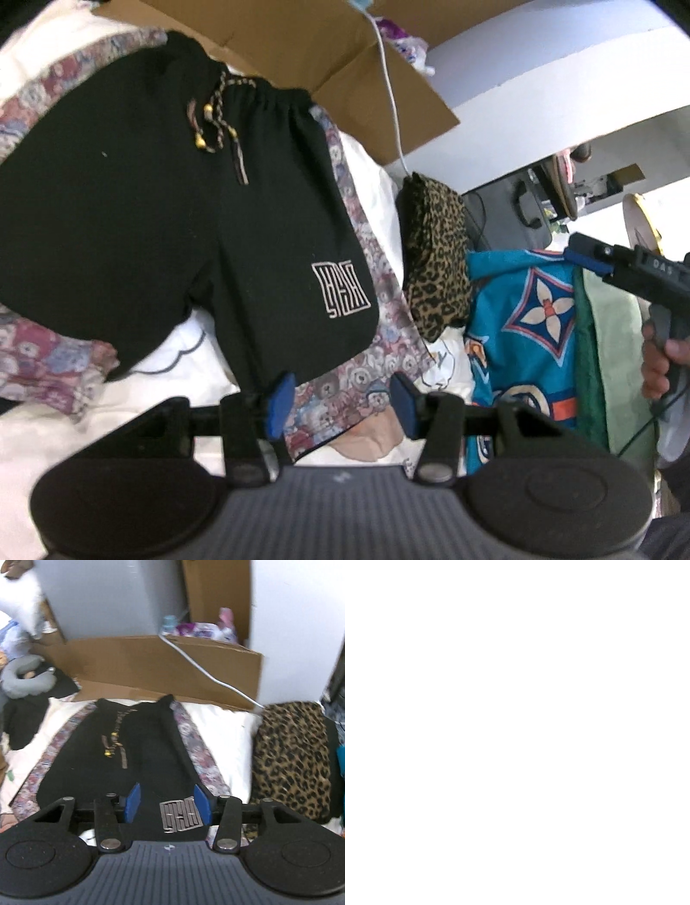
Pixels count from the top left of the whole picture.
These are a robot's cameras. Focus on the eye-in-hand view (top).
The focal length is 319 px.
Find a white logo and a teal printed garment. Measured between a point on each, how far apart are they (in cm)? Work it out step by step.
White logo: at (340, 289), depth: about 44.5 cm
Teal printed garment: at (526, 328), depth: about 63.4 cm
Gap across the image: about 42.3 cm
Depth gap = 63.4 - 44.5 = 18.9 cm
Distance = sqrt(gap across the image^2 + depth gap^2) = sqrt(42.3^2 + 18.9^2) = 46.3 cm
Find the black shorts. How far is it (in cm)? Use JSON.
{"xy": [182, 241], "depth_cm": 28.7}
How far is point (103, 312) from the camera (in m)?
0.22
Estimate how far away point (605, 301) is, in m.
0.52
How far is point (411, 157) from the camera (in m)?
0.67
